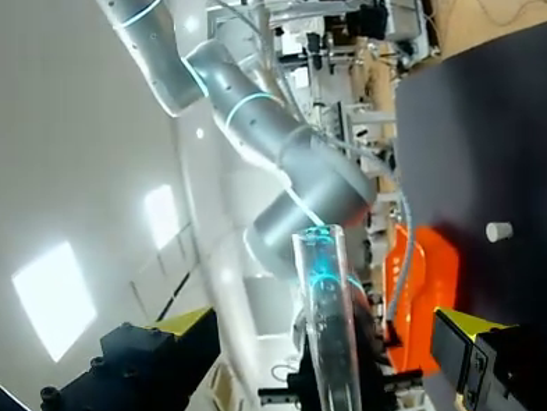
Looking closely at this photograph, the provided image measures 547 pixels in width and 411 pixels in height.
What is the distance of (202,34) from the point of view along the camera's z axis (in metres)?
4.543

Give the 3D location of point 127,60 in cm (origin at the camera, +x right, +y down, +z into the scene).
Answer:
(-157.0, -145.8, 252.8)

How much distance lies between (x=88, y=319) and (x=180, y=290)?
167.7 centimetres

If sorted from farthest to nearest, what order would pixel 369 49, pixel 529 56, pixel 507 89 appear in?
pixel 369 49 → pixel 507 89 → pixel 529 56

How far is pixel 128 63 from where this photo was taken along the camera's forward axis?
2.575 meters

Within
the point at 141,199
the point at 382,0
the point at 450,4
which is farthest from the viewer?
the point at 141,199

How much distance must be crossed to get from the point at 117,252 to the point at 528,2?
124.14 inches

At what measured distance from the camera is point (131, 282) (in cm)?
243.5

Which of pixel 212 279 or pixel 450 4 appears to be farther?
pixel 212 279

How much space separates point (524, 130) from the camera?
0.207 m

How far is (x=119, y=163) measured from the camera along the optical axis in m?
2.475

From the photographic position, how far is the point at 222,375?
3.854 m

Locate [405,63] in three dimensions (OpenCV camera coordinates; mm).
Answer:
(983, -1111, 1929)

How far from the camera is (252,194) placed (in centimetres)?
535.1

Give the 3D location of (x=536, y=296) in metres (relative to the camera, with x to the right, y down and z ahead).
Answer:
(0.262, 0.096, 0.201)

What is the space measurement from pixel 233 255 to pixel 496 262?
5284mm

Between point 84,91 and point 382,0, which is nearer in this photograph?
point 382,0

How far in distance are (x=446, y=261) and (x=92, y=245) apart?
2.351 metres

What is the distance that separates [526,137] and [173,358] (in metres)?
0.323

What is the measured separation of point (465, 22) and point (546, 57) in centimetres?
157.0

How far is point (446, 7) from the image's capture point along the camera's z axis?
50.72 inches

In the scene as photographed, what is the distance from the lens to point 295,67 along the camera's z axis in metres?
4.631

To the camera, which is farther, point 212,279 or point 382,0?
point 212,279
